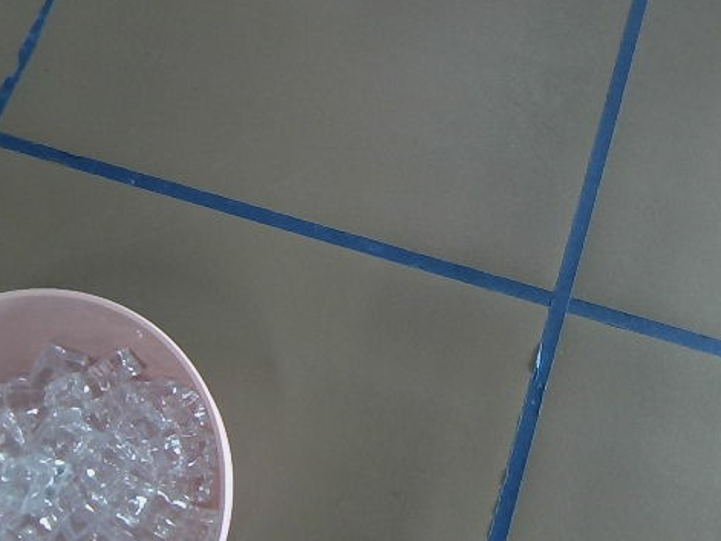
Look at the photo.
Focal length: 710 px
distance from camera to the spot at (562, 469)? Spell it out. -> forty-one centimetres
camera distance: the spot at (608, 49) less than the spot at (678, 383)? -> no
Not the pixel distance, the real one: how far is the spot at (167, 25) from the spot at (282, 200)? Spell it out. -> sixteen centimetres
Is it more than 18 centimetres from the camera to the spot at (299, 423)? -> yes
